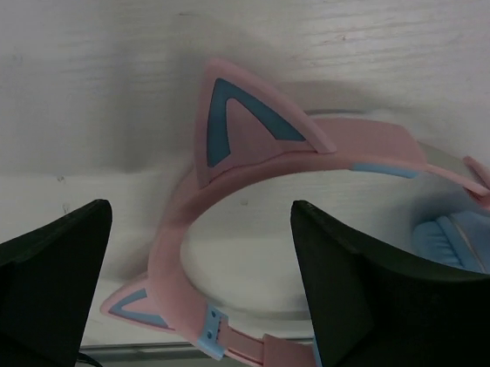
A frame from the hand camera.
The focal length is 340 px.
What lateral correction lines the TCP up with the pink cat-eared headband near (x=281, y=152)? Should be 3 cm to the right.
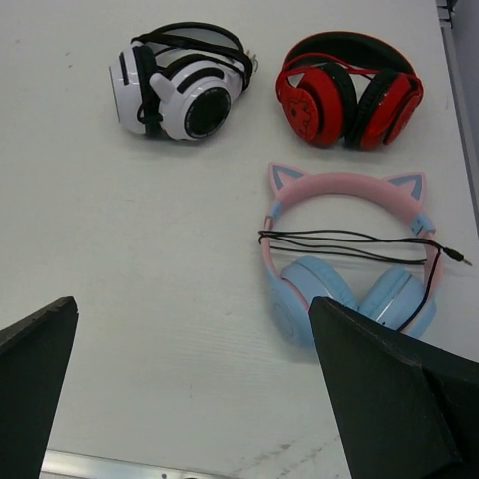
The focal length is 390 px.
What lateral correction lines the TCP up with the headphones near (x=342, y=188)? Should be 17 cm to the right.
